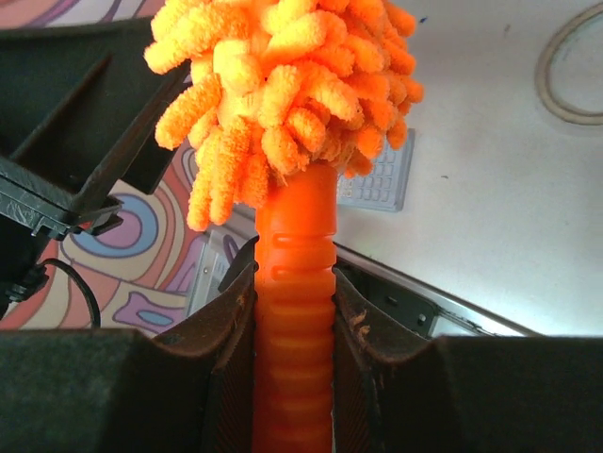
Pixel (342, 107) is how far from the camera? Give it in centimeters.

9.0 cm

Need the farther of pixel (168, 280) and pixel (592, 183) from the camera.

pixel (168, 280)

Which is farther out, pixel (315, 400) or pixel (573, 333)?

pixel (573, 333)

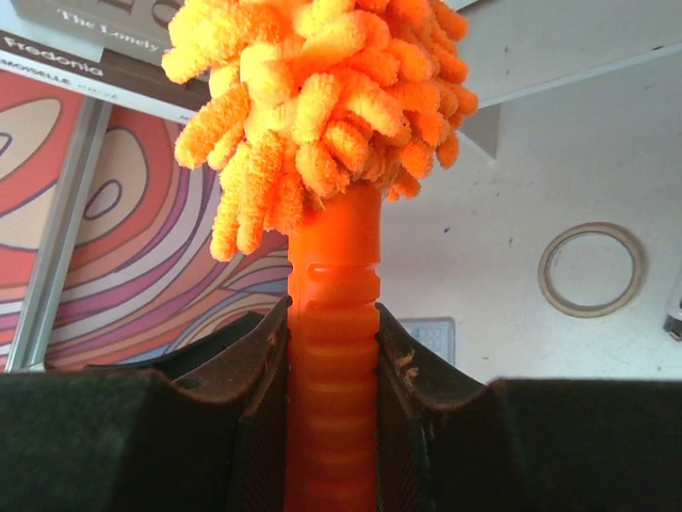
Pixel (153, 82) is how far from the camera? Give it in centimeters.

38.7 cm

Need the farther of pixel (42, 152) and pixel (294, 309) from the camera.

pixel (42, 152)

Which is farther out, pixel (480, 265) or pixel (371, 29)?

pixel (480, 265)

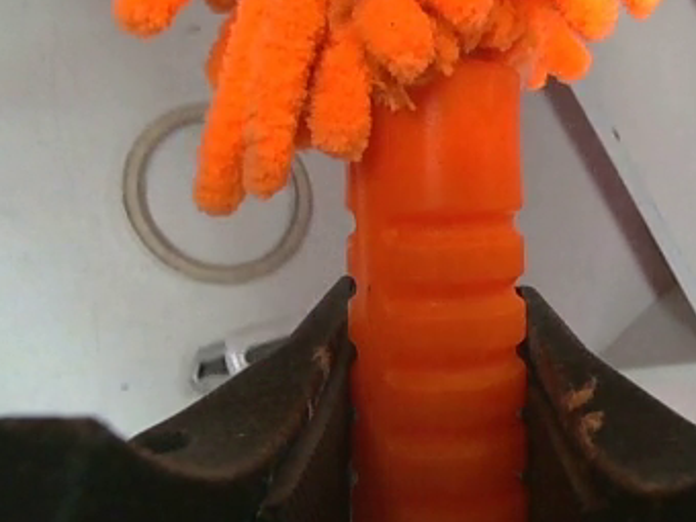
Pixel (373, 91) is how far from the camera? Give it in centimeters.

9.9 cm

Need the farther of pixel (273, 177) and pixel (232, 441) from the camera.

pixel (273, 177)

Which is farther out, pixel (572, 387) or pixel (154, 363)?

pixel (154, 363)

